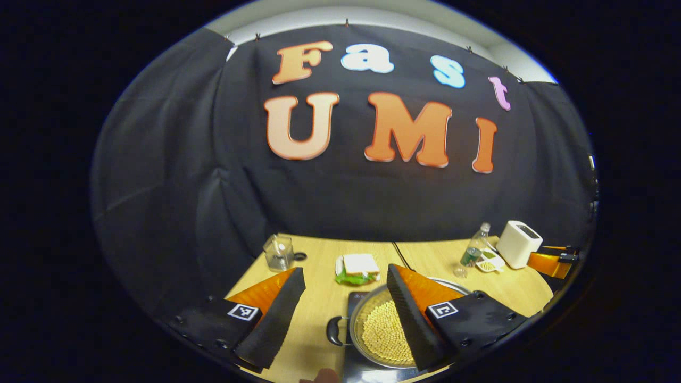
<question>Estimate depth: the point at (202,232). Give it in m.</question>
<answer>Estimated at 0.50 metres.</answer>
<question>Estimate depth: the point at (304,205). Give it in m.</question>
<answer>Estimated at 0.67 metres.</answer>
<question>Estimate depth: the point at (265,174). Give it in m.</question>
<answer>Estimated at 0.64 metres.</answer>
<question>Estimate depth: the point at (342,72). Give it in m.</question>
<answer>Estimated at 0.47 metres.</answer>
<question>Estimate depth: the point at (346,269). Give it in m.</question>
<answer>Estimated at 0.44 metres.</answer>
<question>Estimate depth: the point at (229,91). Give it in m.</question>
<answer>Estimated at 0.49 metres.</answer>
